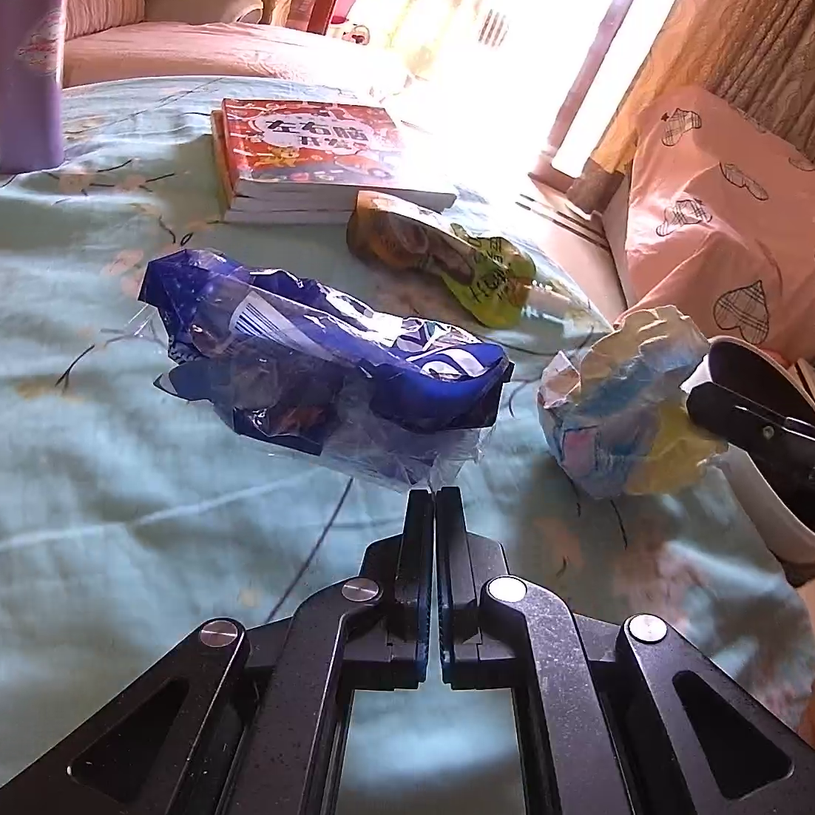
Does the blue wrapper fit in 3.9 inches of space side to side?
Answer: Yes
What's the z-distance of the soft teal floral cloth from the camera? Measure in inches.
Answer: Approximately 5.3 inches
How far does the blue wrapper lie from the point of view of this shot? Measure in inches.
Answer: Approximately 3.9 inches
